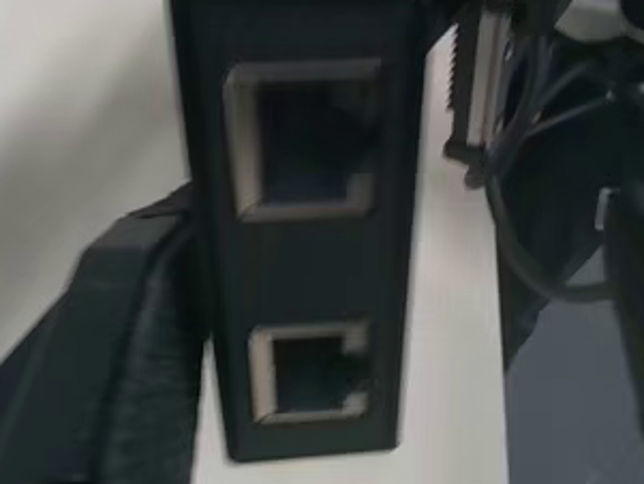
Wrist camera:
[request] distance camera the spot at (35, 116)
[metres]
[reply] approximately 0.283 metres
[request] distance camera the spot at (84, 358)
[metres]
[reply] approximately 0.069 metres
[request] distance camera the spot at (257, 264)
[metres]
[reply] approximately 0.085 metres
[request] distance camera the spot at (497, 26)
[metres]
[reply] approximately 0.174 metres
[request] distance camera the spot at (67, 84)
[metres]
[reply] approximately 0.302 metres
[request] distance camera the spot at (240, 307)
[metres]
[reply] approximately 0.087 metres
